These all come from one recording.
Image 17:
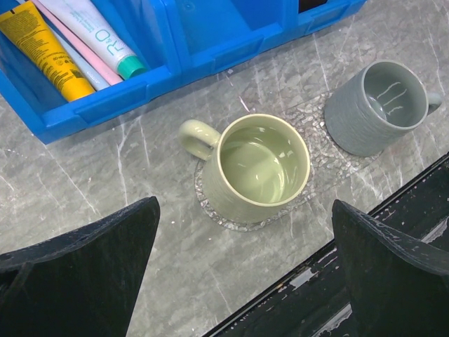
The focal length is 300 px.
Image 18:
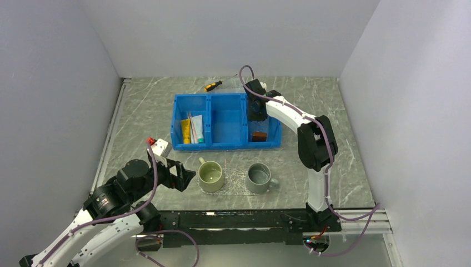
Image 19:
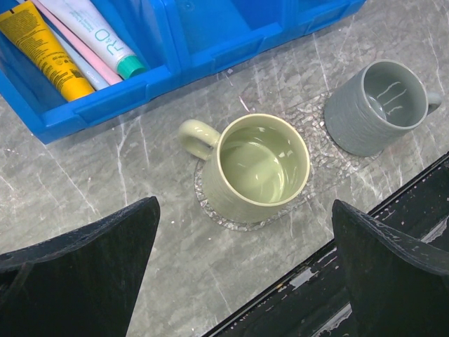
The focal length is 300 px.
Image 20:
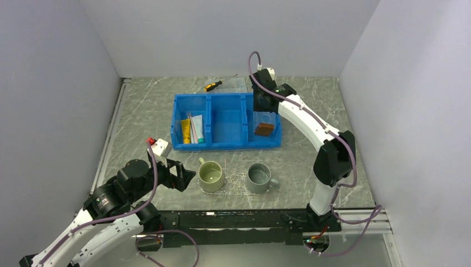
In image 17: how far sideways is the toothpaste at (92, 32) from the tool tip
18.0 centimetres left.
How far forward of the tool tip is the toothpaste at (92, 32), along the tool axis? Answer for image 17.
25.0 centimetres.
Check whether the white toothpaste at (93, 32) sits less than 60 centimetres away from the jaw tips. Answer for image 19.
Yes.
